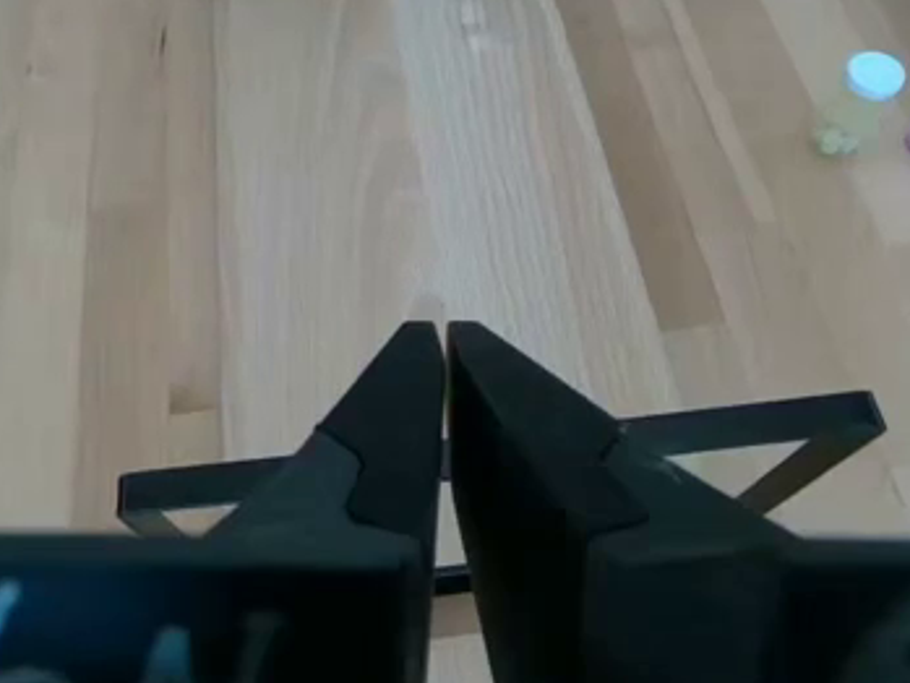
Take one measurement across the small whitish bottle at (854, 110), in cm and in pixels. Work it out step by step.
Physical size ~ 6.4 cm
Endpoints: (830, 155), (886, 54)
Apparent size = sqrt((886 - 830)**2 + (155 - 54)**2) = 115 px
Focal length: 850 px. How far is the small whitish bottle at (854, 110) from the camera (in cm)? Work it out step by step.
Distance from the camera = focal length * physical size / apparent size = 850 * 6.4 / 115 = 47.3 cm
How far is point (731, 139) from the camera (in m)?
0.48
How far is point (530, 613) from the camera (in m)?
0.07
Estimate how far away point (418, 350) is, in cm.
9.8
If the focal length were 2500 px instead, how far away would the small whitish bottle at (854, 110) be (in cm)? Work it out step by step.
Distance from the camera = focal length * physical size / apparent size = 2500 * 6.4 / 115 = 139.1 cm
